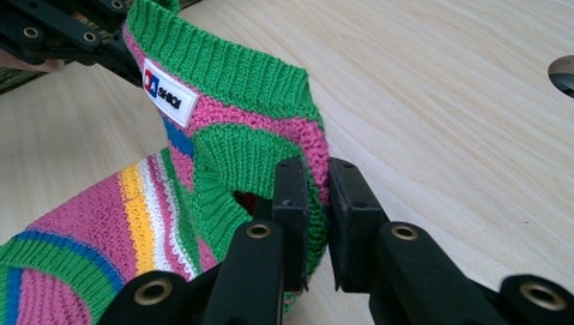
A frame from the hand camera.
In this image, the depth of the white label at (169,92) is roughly 14 centimeters.
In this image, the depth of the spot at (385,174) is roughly 20 centimeters.
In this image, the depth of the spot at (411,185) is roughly 19 centimeters.
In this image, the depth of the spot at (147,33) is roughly 13 centimeters.
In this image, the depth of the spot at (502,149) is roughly 20 centimeters.
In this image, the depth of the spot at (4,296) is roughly 18 centimeters.
